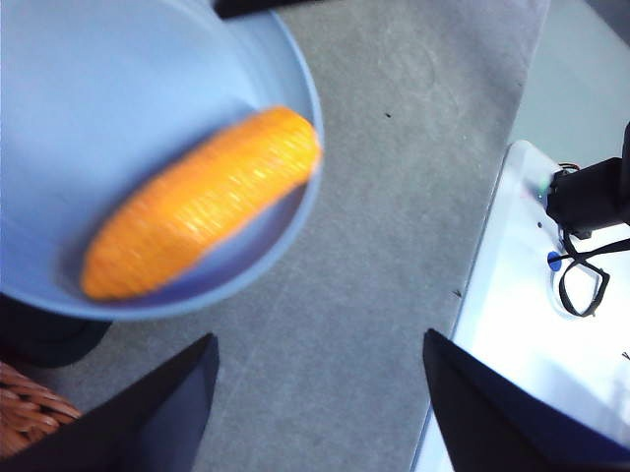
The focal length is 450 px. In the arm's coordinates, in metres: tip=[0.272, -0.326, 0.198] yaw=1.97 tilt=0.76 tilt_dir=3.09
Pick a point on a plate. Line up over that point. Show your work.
Plate: pixel (114, 86)
Going straight down, the gripper lands at: (216, 365)
Error right in the image ≈ -0.073 m
Error up in the image ≈ 0.143 m
Image right, in the arm's axes = (cos(yaw), sin(yaw)) = (cos(1.97), sin(1.97)) = (-0.389, 0.921)
Image up, in the arm's axes = (-sin(yaw), cos(yaw)) = (-0.921, -0.389)
Move = error right × image right + error up × image up = -0.073 × (-0.389, 0.921) + 0.143 × (-0.921, -0.389) = (-0.103, -0.123) m
Goal = tip + move = (0.272, -0.326) + (-0.103, -0.123) = (0.169, -0.449) m
Distance to move = √((-0.103)² + (-0.123)²) = 0.160 m
Lined up already (within 0.02 m)? 0.160 ≥ 0.02, so no
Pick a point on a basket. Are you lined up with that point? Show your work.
Basket: pixel (33, 412)
Going straight down, the gripper lands at: (216, 365)
Error right in the image ≈ -0.084 m
Error up in the image ≈ -0.021 m
Image right, in the arm's axes = (cos(yaw), sin(yaw)) = (cos(1.97), sin(1.97)) = (-0.389, 0.921)
Image up, in the arm's axes = (-sin(yaw), cos(yaw)) = (-0.921, -0.389)
Move = error right × image right + error up × image up = -0.084 × (-0.389, 0.921) + (-0.021) × (-0.921, -0.389) = (0.052, -0.069) m
Goal = tip + move = (0.272, -0.326) + (0.052, -0.069) = (0.324, -0.395) m
Distance to move = √(0.052² + (-0.069)²) = 0.086 m
Lined up (within 0.02 m)? 0.086 ≥ 0.02, so no
